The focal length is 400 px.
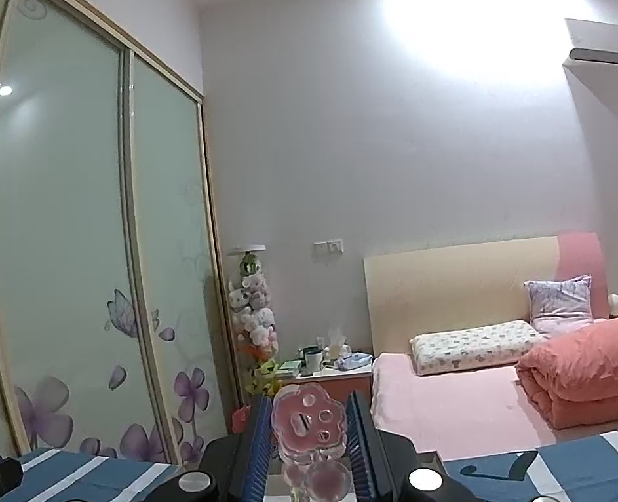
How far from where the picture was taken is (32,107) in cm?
109.4

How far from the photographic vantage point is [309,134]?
2413 millimetres

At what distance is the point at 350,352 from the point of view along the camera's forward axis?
218.3 centimetres

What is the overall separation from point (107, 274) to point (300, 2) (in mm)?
2236

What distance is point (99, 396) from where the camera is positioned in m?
1.256

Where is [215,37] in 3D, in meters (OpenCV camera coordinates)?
(-0.661, -1.560, 2.586)

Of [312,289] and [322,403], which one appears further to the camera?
[312,289]

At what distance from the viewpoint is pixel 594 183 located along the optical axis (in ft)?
6.718

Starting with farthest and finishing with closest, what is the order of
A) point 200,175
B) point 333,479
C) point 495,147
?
point 200,175, point 495,147, point 333,479

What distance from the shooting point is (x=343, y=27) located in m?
2.408

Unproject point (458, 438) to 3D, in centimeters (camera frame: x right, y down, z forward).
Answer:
(45.6, 55.6, 106.8)

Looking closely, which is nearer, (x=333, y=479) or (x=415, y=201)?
(x=333, y=479)

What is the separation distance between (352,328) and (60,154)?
1757mm

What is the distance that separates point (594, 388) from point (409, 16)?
7.973ft

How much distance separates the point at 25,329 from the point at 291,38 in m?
2.348

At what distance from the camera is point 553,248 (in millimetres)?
2031

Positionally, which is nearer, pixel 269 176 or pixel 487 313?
pixel 487 313

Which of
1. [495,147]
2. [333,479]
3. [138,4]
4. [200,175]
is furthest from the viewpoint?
[200,175]

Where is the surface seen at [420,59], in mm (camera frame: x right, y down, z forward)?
(693, -1229, 2301)

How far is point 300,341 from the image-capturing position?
2.350 meters

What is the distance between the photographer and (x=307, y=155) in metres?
2.410

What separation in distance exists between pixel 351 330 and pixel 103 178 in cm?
155.6

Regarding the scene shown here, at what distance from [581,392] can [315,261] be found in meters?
1.663
